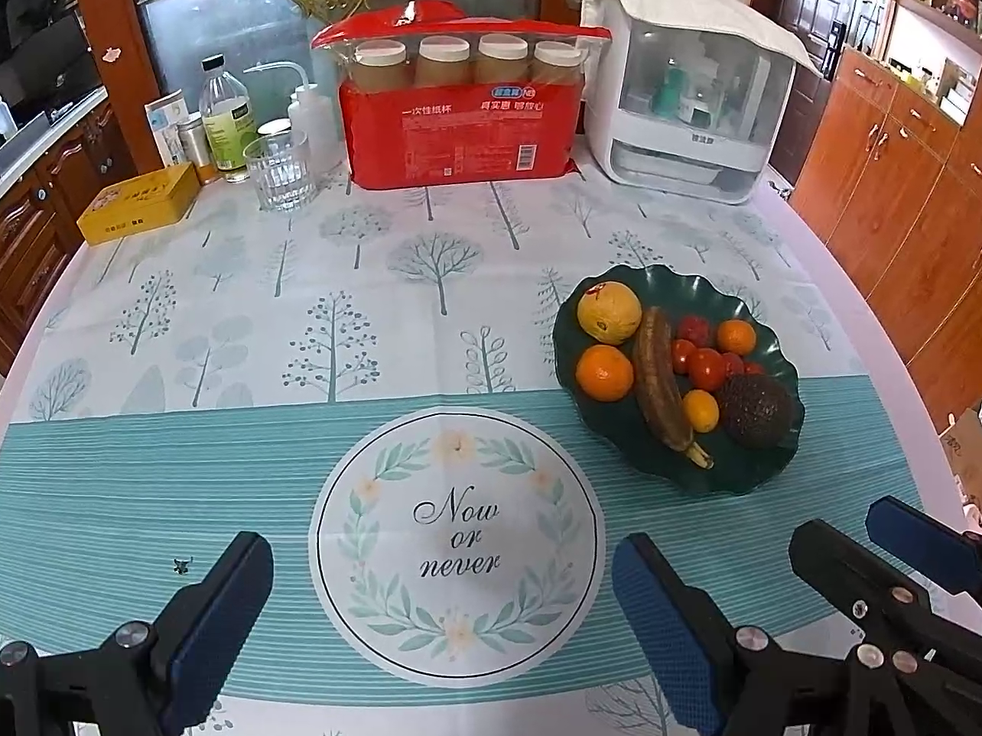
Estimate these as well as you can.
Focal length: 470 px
hey, in this photo is the avocado on the left or right side of the orange seen at (603, 368)? right
Would a 100 millimeters gap between the fingers be too small for the orange seen at (603, 368)? Yes or no? no
To move the browned banana seen at (658, 396) onto the spot where the dark green scalloped plate seen at (739, 468) is, which way and how far in camera left/right, up/down and forward/back? right: 69 millimeters / down: 56 millimeters / back: 13 millimeters
